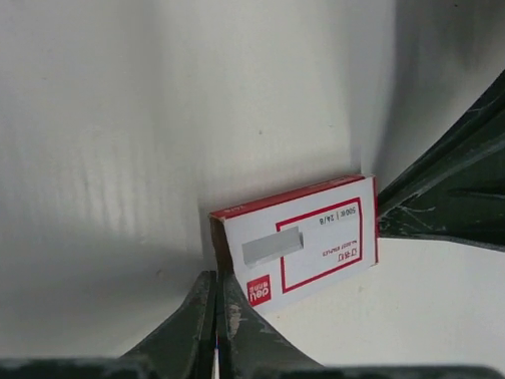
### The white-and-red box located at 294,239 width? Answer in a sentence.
From the image, the width of the white-and-red box located at 294,239 is estimated at 40 mm.

